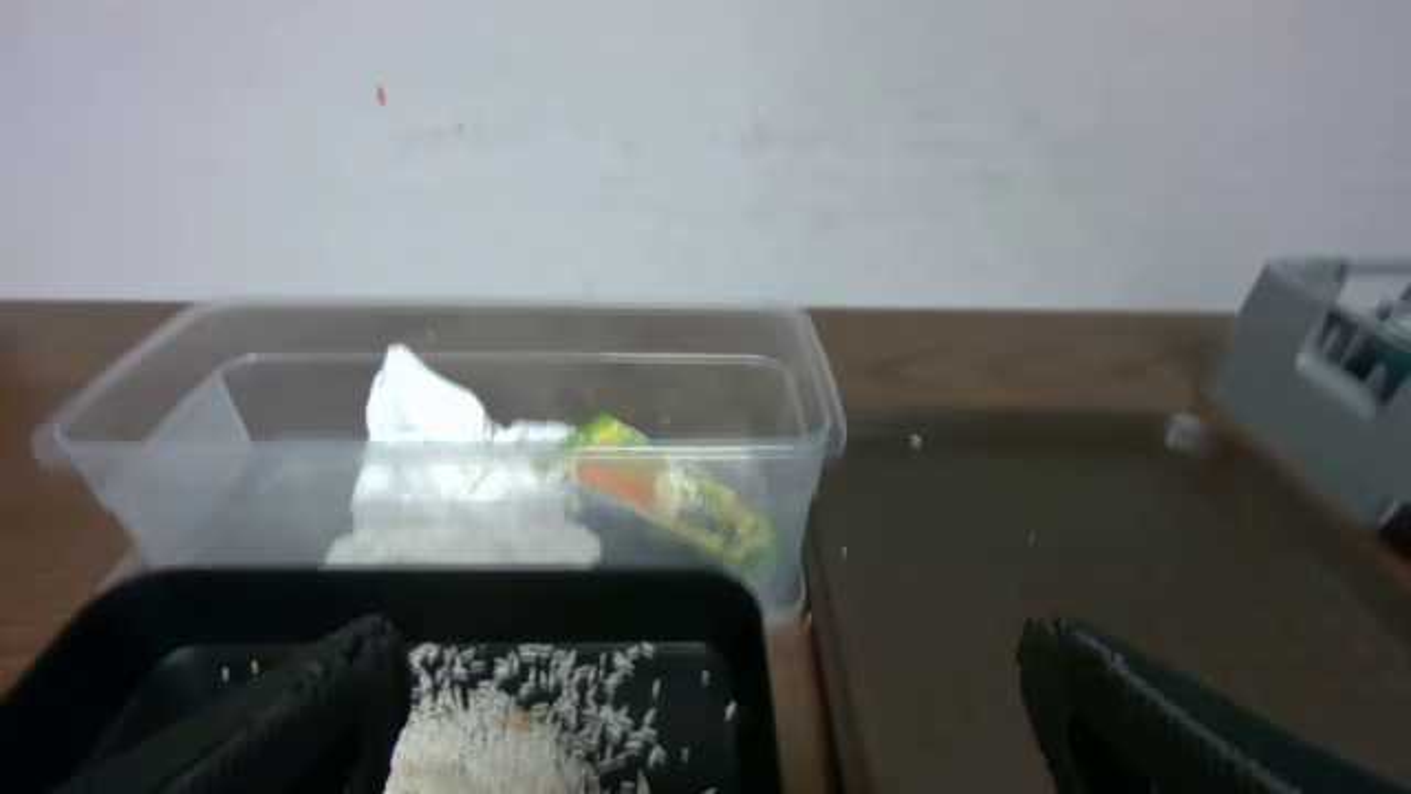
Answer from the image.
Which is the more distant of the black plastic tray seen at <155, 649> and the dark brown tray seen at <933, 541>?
The dark brown tray.

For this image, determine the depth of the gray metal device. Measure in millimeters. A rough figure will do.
447 millimeters.

